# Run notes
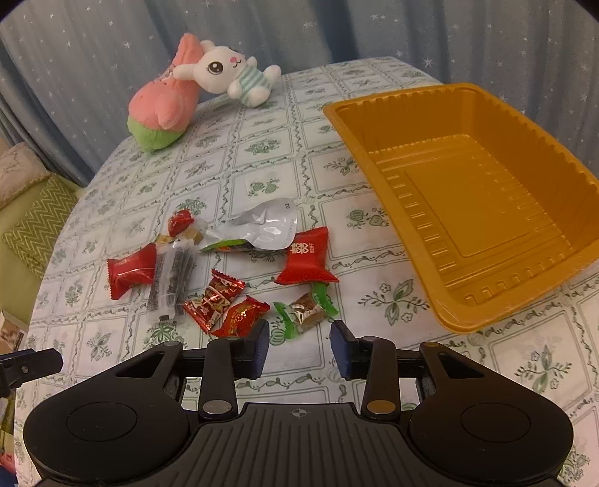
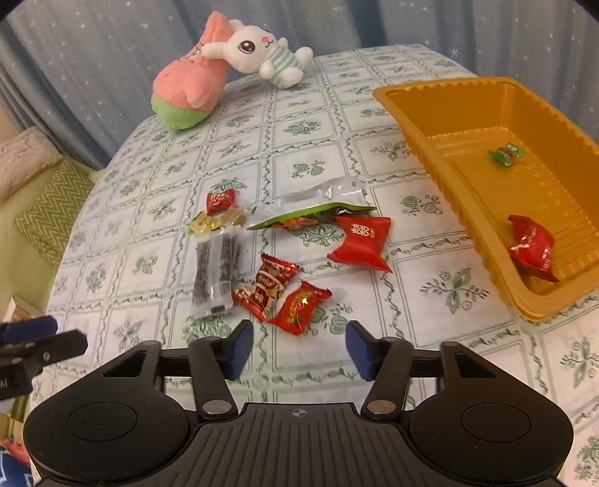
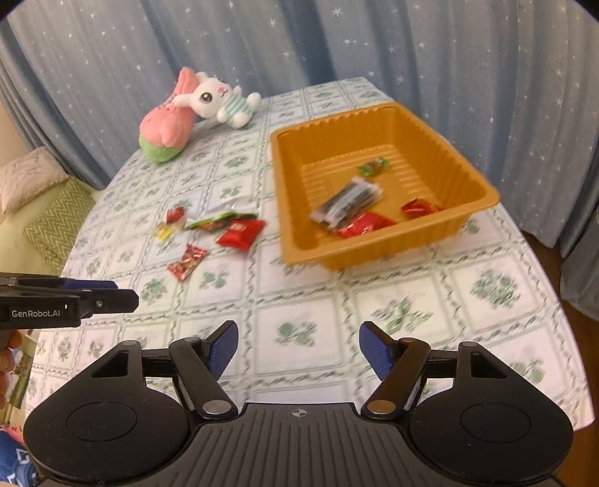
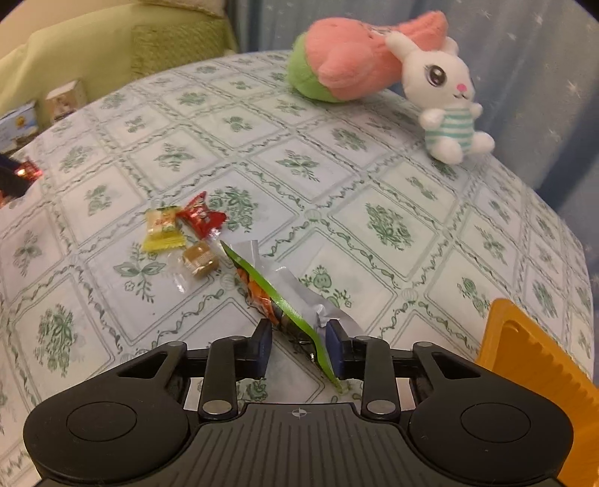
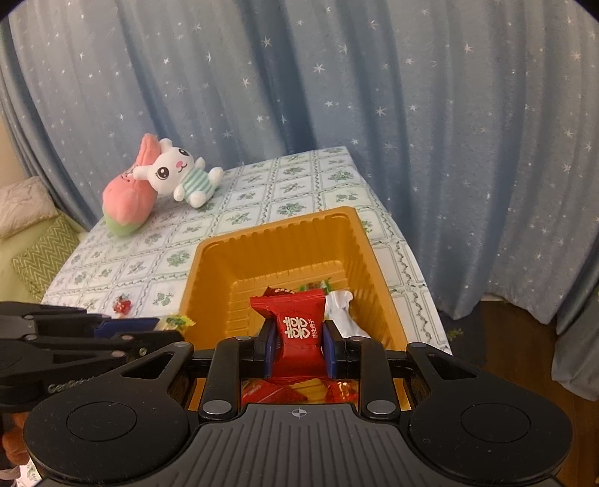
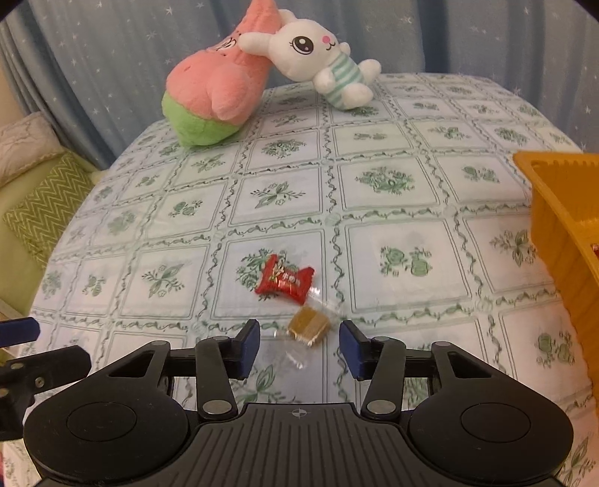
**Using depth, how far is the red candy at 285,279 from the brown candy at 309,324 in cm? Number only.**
3.7

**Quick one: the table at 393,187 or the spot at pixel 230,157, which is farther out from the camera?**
spot at pixel 230,157

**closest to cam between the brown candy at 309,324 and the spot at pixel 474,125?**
brown candy at 309,324

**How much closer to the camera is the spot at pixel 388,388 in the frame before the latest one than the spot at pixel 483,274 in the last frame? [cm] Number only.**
10.4

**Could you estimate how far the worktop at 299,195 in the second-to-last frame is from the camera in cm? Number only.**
53.4

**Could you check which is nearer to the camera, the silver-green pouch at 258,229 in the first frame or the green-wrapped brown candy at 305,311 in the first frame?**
green-wrapped brown candy

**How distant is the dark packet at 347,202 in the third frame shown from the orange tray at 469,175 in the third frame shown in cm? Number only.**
14.4

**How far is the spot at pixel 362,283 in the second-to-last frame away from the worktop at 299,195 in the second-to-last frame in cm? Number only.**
29.7

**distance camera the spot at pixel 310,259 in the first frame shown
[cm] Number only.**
21.3

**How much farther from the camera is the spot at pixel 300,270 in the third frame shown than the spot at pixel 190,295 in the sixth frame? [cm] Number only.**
9.5

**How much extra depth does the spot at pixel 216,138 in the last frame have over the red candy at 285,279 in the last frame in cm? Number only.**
14.9

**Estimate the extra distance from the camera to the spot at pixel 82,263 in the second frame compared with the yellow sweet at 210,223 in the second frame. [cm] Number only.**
5.4

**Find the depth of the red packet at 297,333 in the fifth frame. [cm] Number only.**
12.7

